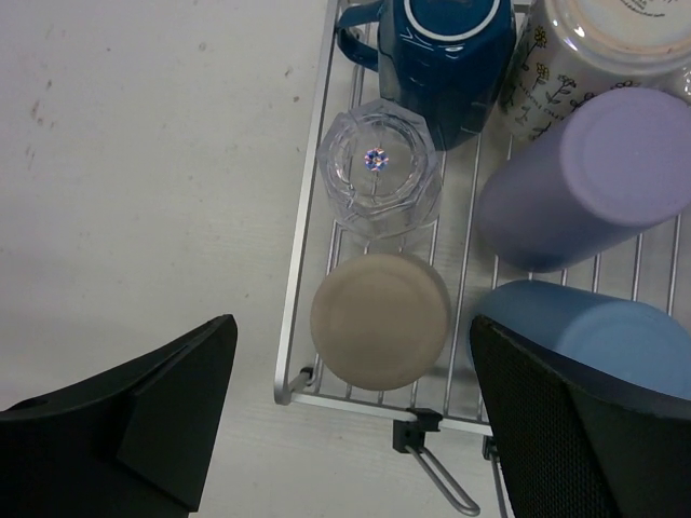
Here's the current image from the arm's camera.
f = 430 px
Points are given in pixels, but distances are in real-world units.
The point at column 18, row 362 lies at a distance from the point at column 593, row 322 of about 48.1 centimetres.
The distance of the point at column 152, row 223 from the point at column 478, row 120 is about 29.6 centimetres.
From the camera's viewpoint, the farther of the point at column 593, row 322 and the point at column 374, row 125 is the point at column 374, row 125.
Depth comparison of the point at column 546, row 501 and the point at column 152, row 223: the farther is the point at column 152, row 223.
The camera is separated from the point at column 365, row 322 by 18.3 centimetres.
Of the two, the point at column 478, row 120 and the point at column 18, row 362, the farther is the point at column 18, row 362.
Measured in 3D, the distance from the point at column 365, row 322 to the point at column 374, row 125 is 11.1 centimetres.
